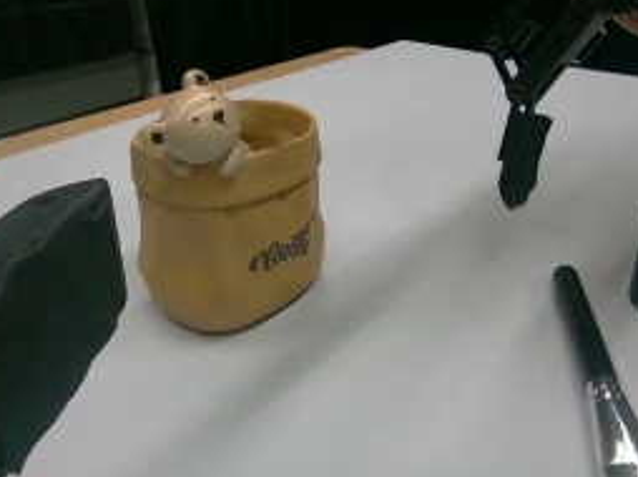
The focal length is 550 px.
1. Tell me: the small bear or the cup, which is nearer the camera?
The small bear
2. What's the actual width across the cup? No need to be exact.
~73 mm
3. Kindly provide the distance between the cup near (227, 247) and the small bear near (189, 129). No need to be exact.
~51 mm
